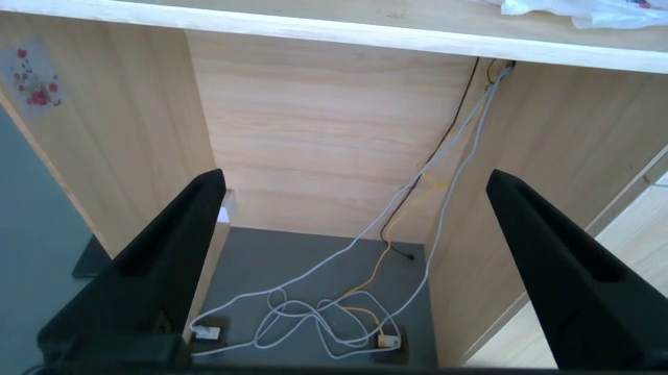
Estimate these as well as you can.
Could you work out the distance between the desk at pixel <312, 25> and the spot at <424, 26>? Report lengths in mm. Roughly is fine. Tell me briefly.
94 mm
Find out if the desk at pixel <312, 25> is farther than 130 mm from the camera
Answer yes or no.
Yes.
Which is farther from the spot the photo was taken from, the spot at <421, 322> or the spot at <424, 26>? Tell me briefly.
Farther: the spot at <421, 322>
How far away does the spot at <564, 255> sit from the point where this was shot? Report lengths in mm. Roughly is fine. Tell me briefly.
It's roughly 90 mm from the lens.
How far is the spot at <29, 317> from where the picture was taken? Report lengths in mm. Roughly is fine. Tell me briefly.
Close to 1116 mm.
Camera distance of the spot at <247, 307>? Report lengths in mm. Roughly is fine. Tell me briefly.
Around 1139 mm.
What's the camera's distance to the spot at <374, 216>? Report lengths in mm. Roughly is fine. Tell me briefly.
1239 mm from the camera.
